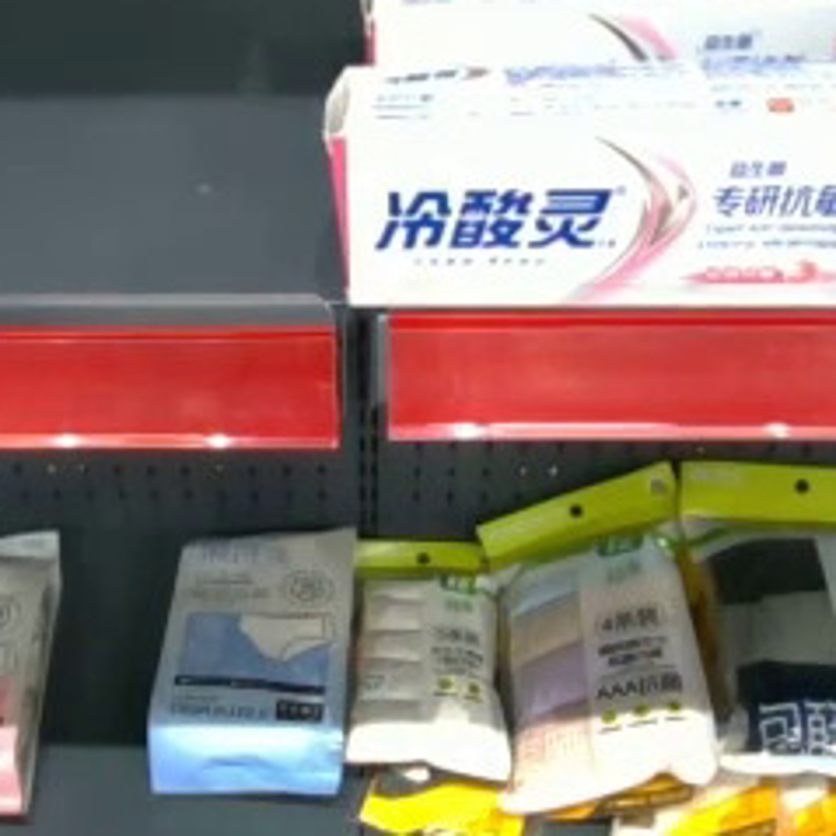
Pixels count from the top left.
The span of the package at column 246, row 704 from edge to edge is 4.5 inches.
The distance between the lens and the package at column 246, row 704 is 28.0 inches.
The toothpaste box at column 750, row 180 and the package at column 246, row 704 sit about 18.3 inches from each other.
